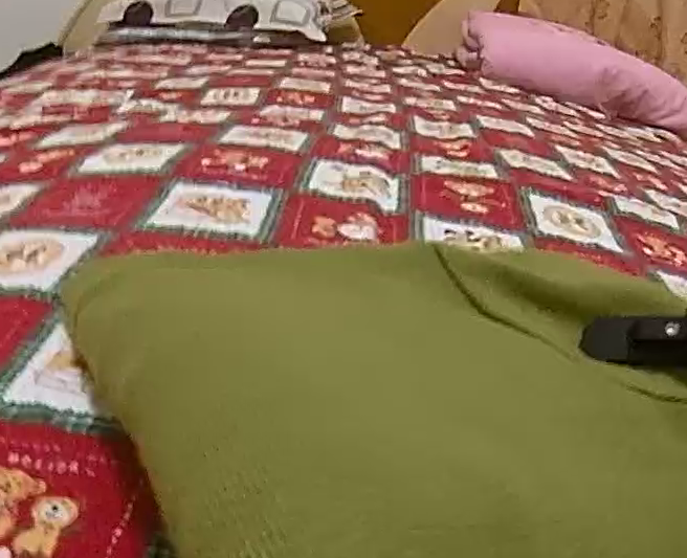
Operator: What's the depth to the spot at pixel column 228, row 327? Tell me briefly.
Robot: 0.198 m.
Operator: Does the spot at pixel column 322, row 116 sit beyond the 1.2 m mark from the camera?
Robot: Nope.
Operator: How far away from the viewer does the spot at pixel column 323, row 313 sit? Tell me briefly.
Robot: Maybe 0.218 m.
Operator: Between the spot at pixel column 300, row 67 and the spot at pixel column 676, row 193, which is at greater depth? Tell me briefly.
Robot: The spot at pixel column 300, row 67, I'd say.
